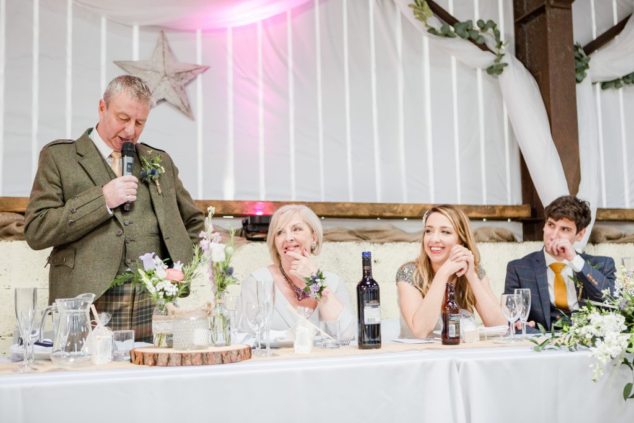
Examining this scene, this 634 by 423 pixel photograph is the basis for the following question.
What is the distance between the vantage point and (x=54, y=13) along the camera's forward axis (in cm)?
366

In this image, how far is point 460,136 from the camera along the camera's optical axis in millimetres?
4508

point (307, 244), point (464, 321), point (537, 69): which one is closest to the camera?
point (464, 321)

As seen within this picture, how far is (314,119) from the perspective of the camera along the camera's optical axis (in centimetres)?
416

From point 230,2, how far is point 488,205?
7.29 feet

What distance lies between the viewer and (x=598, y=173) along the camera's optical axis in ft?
13.9

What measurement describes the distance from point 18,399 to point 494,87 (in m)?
4.07

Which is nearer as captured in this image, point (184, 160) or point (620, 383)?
point (620, 383)

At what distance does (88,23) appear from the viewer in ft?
12.2

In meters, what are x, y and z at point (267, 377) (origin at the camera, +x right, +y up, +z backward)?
(-0.12, -0.39, -1.44)

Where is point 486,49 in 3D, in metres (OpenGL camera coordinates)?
(1.21, 1.15, -4.41)

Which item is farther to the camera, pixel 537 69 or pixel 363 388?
pixel 537 69

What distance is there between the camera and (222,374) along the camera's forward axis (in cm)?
141

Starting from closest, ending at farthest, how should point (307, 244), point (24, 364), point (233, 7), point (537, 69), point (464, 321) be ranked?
1. point (24, 364)
2. point (464, 321)
3. point (307, 244)
4. point (233, 7)
5. point (537, 69)

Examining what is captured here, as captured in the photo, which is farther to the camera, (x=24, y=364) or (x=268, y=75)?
(x=268, y=75)

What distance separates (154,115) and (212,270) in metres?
2.35

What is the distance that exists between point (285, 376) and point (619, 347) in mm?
890

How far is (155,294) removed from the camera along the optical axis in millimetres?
1665

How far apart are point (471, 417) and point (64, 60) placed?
317cm

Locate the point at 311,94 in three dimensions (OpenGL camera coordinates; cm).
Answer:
(-4, 79, -416)

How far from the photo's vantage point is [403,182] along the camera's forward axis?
171 inches

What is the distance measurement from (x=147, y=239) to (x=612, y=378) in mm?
1647

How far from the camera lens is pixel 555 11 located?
439cm
